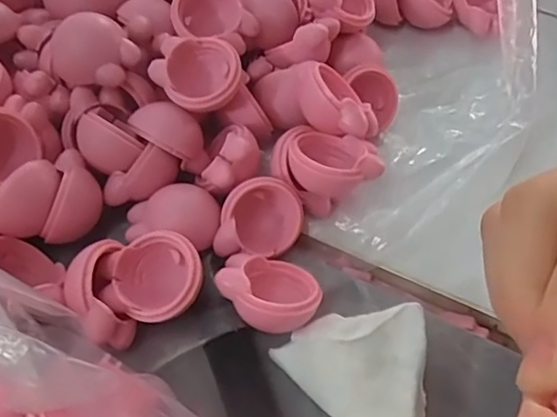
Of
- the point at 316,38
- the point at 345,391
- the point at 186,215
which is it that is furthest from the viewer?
the point at 316,38

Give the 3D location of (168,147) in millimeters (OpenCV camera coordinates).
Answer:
(-40, -22, 209)

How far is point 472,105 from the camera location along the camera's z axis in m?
0.262

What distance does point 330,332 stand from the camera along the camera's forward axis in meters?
0.188

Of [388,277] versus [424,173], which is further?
[424,173]

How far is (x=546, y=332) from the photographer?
124 mm

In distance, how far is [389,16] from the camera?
28.6 cm

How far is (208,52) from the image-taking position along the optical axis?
0.731 ft

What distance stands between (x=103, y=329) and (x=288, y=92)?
0.374 ft

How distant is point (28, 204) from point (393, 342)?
13.0 centimetres

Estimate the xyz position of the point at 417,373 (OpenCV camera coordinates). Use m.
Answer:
(0.042, 0.050, 0.177)

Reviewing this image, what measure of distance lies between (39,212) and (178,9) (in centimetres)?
9.5

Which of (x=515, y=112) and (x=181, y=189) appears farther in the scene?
(x=515, y=112)

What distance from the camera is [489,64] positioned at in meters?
0.276

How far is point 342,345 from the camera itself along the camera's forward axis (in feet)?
0.608

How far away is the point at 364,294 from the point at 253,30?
112 mm

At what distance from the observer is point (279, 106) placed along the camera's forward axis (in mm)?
232

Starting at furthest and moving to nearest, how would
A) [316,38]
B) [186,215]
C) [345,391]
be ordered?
[316,38]
[186,215]
[345,391]

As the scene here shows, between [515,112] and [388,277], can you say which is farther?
[515,112]

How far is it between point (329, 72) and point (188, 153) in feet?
0.204

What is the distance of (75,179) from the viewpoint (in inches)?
8.05

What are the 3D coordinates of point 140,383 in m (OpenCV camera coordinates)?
(-0.041, 0.052, 0.172)

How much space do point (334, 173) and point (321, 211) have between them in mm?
28
